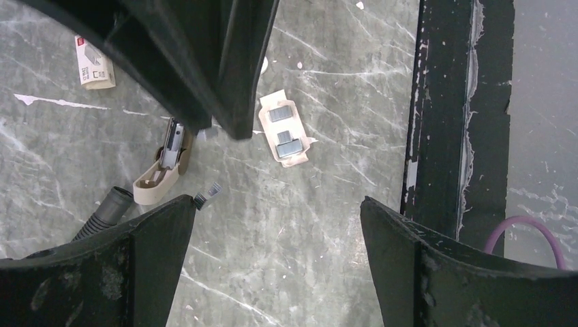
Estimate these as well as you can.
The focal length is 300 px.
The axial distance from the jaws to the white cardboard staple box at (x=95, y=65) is 19 centimetres.
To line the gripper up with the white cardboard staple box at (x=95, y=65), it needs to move 20 centimetres to the left.
